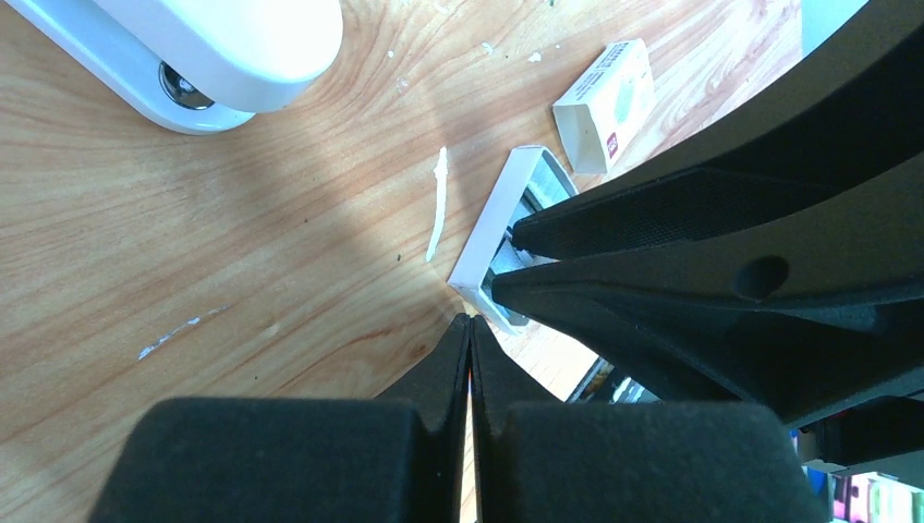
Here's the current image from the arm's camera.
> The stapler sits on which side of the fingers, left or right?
left
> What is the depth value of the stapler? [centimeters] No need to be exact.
6 cm
